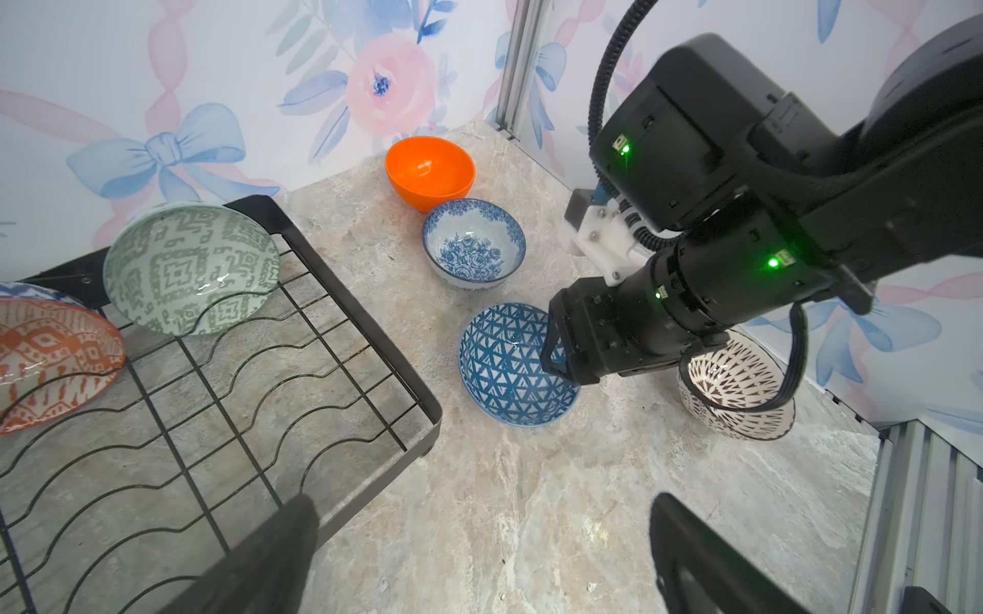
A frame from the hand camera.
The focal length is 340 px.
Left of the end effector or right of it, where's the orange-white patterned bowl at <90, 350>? left
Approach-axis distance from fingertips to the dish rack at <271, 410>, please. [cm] 16.6
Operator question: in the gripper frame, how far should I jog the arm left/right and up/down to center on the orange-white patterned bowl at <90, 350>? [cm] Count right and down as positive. -31.8, 6.1
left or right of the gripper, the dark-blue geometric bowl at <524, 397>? right
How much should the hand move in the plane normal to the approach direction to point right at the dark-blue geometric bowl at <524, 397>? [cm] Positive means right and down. 4.4, 13.5
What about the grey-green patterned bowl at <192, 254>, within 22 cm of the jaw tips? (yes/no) No.
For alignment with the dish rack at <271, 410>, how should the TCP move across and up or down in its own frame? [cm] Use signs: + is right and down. -17.5, 10.8
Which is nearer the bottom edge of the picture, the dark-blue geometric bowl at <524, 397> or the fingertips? The fingertips.
